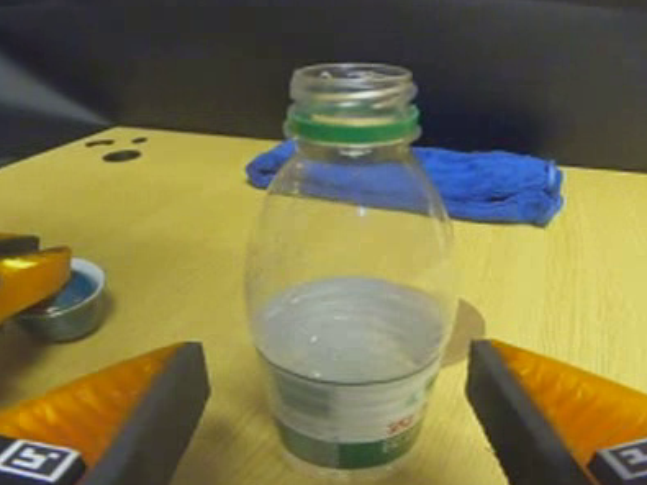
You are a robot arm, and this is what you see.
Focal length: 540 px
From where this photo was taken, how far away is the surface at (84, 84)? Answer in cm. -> The depth is 64 centimetres.
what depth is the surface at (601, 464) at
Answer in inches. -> About 3 inches.
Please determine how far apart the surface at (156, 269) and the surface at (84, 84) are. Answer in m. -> Straight line: 0.43 metres.
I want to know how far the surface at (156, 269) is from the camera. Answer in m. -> Somewhere near 0.38 metres.
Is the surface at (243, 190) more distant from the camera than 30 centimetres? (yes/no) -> Yes.
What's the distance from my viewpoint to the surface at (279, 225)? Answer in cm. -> That's 14 centimetres.
